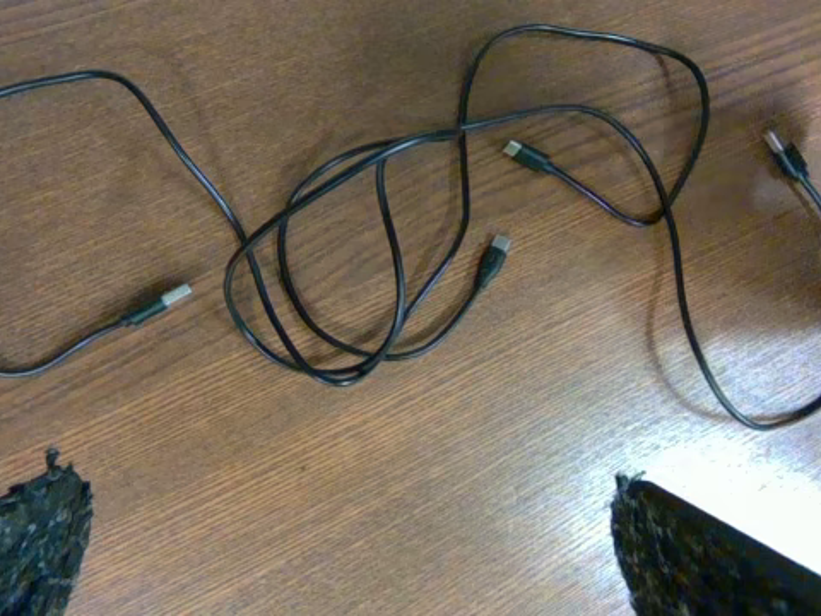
<question>Horizontal alignment with the small plug at x=496, y=250 requires moving which way, left or right?
1) right 2) left</question>
<answer>1</answer>
<question>Looking down the gripper's axis, how far ahead of the tips is the small plug at x=496, y=250?
1) 412mm 2) 193mm 3) 877mm 4) 1867mm</question>
<answer>2</answer>
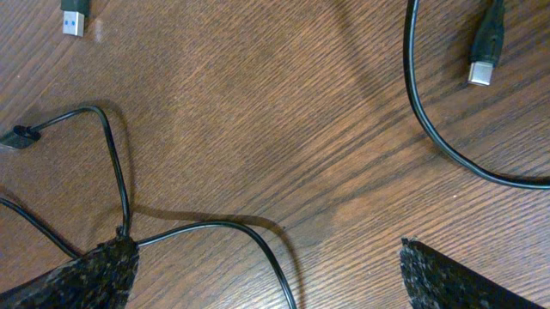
<question>Horizontal alignment with the USB plug at x=73, y=26 requires moving which way, left or right?
1) right 2) left</question>
<answer>2</answer>
<question>Looking down the gripper's axis, how far ahead of the tips is the small plug at x=484, y=54?
1) 39mm 2) 176mm 3) 83mm 4) 372mm</question>
<answer>1</answer>
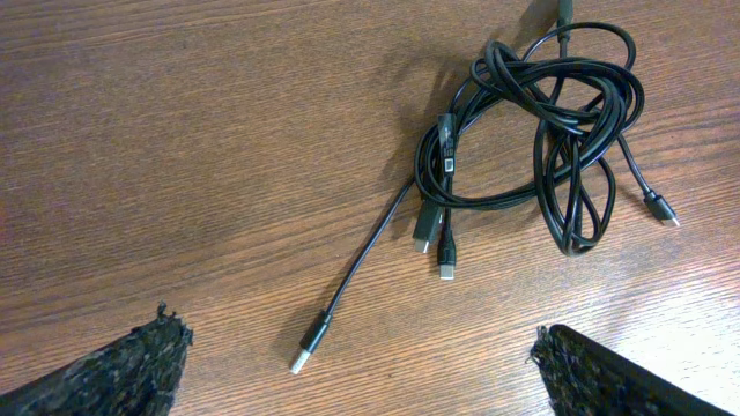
<question>Horizontal alignment with the small plug at x=659, y=207 requires moving which way, left or right?
1) right 2) left</question>
<answer>1</answer>
<question>Looking down the gripper's axis, how far ahead of the tips is the small plug at x=659, y=207?
1) 540mm 2) 269mm 3) 134mm 4) 1085mm</question>
<answer>3</answer>
